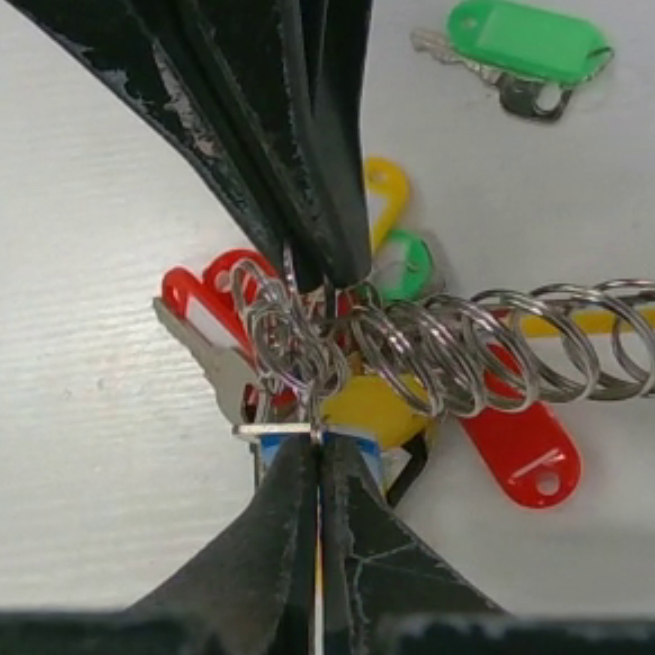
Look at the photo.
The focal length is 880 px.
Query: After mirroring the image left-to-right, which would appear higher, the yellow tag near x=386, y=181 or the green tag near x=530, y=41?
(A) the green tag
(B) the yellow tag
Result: A
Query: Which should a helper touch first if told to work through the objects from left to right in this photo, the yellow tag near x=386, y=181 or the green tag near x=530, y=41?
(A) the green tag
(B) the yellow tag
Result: B
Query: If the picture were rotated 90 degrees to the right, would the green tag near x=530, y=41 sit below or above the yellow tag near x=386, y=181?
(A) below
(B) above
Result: A
